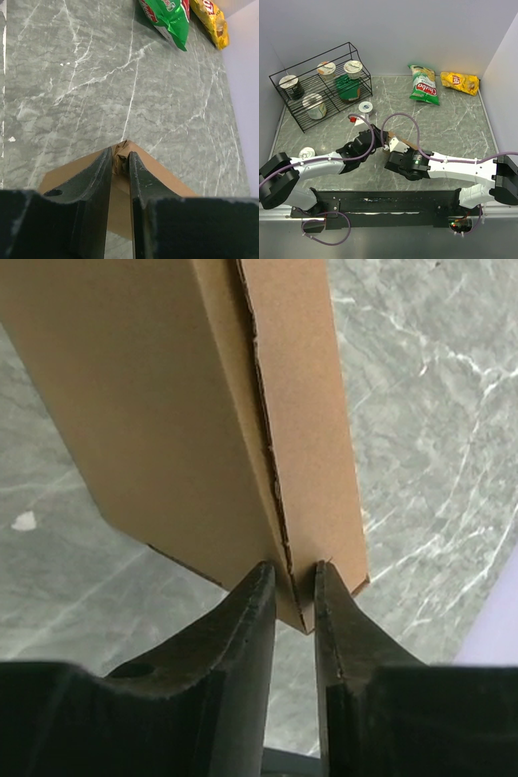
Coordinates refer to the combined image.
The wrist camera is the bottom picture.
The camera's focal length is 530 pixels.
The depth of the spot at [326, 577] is 12.8 cm.
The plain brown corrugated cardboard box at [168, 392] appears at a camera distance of 12.7 cm.
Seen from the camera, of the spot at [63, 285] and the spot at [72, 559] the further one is the spot at [72, 559].
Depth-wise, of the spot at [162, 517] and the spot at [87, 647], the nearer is the spot at [162, 517].
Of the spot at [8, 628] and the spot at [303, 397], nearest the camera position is the spot at [303, 397].
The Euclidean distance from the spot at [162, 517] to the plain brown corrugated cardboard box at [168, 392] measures 6.6 cm.
